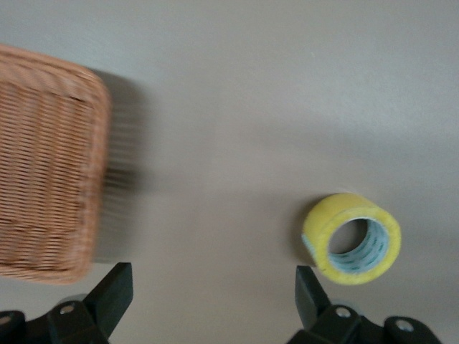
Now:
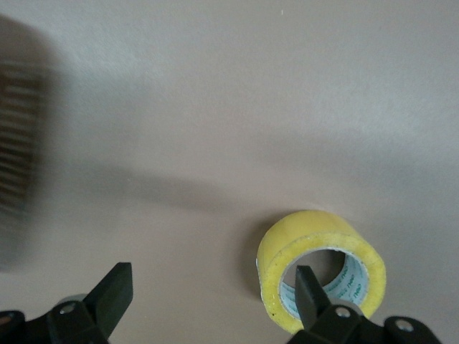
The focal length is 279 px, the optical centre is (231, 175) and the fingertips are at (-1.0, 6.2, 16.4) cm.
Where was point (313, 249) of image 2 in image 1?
[349, 219]
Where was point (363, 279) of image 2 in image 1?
[385, 238]
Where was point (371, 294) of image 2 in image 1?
[391, 248]
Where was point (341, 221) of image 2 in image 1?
[364, 198]
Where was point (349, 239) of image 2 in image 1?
[373, 209]
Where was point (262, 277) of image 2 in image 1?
[314, 244]
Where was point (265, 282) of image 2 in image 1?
[317, 247]
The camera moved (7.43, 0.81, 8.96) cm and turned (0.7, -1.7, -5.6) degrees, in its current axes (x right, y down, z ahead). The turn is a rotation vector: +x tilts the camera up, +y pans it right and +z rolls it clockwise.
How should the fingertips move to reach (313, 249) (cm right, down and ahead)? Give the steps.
Match in image 1: (349, 219)
Lens distortion: small
Without the rotation = (349, 219) rotated by (-0.7, 1.7, 5.6) degrees = (354, 235)
Parallax in x = 354 − 313 = 41 px
Pixels from centre = 354 − 231 = 123 px
Depth = (focal length × move right − pixels from centre × move ahead) / parallax = (279 × 7.43 − 123 × 8.96) / 41 = (2072.97 − 1102.08) / 41 = 970.89 / 41 = 23.7 cm
Right of the camera = (x − centre x) × depth / focal length = (313 − 231) × 23.7 / 279 = 7.0 cm
Down from the camera = (y − centre y) × depth / focal length = (249 − 175) × 23.7 / 279 = 6.3 cm
Offset = (right, down, depth) − fingertips = (7.0, 6.3, 23.7) − (-1.0, 6.2, 16.4) = (8.0, 0.1, 7.3) cm
Between the fingers? no
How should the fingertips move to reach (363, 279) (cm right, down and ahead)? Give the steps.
Match in image 1: (385, 238)
Lens distortion: small
Without the rotation = (385, 238) rotated by (-0.7, 1.7, 5.6) degrees = (389, 258)
Parallax in x = 389 − 363 = 26 px
Pixels from centre = 389 − 231 = 158 px
Depth = (focal length × move right − pixels from centre × move ahead) / parallax = (279 × 7.43 − 158 × 8.96) / 26 = (2072.97 − 1415.68) / 26 = 657.29 / 26 = 25.3 cm
Right of the camera ≈ 12.1 cm
Down from the camera ≈ 9.6 cm
Offset = (right, down, depth) − fingertips = (12.1, 9.6, 25.3) − (-1.0, 6.2, 16.4) = (13.1, 3.4, 8.9) cm
Between the fingers? no
